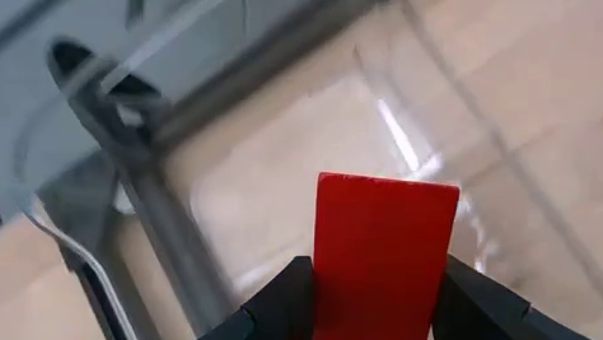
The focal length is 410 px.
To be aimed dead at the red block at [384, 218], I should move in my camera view up.
